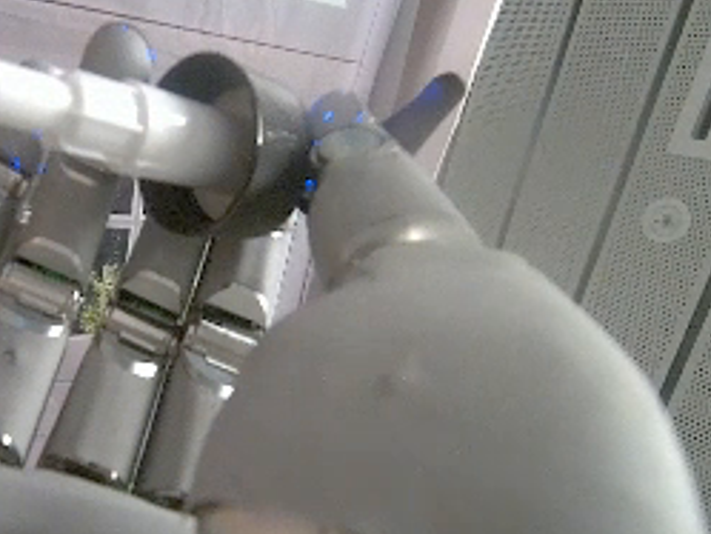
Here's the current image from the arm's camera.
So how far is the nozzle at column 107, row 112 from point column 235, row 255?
About 4.1 cm

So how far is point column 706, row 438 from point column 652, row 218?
About 36.0 cm

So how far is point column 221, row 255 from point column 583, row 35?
About 144.0 cm

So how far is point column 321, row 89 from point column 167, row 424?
About 61.1 cm

